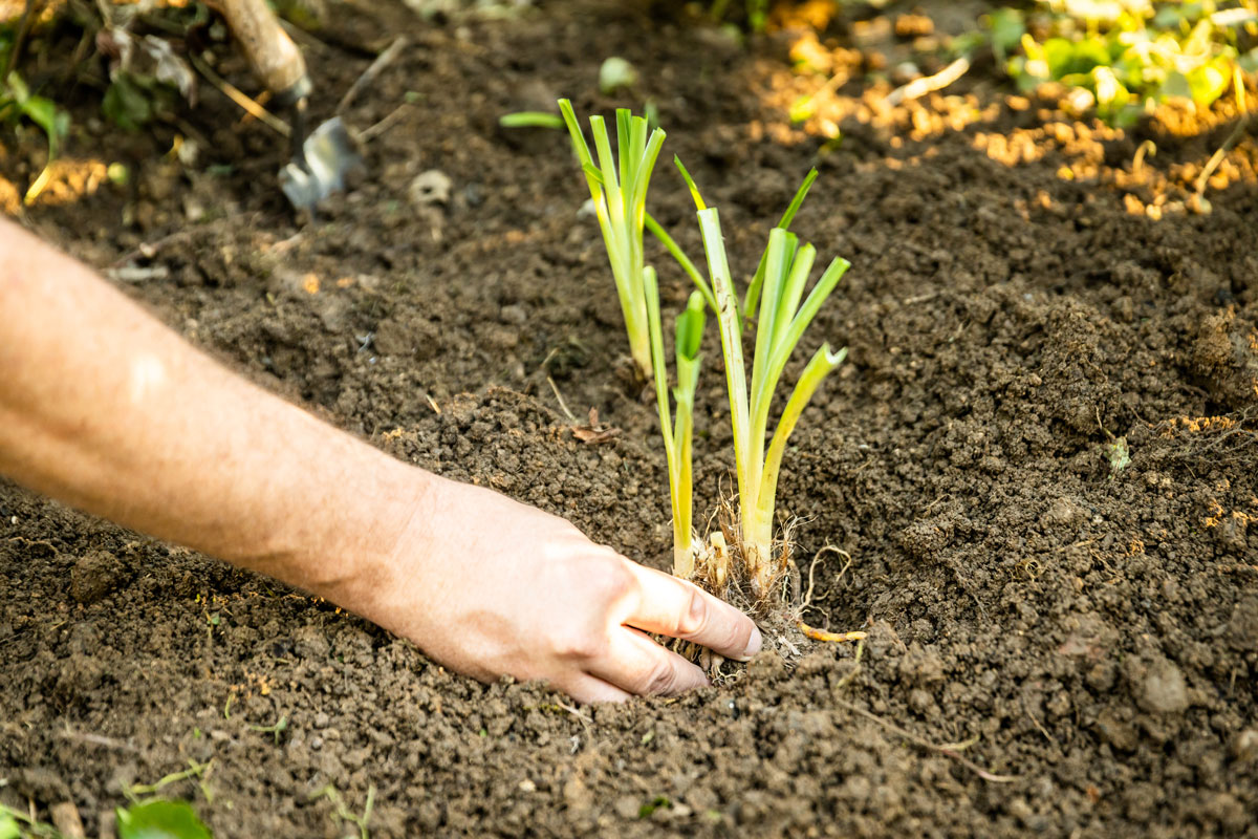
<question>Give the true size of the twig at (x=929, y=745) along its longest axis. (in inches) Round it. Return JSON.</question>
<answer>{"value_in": 3}</answer>
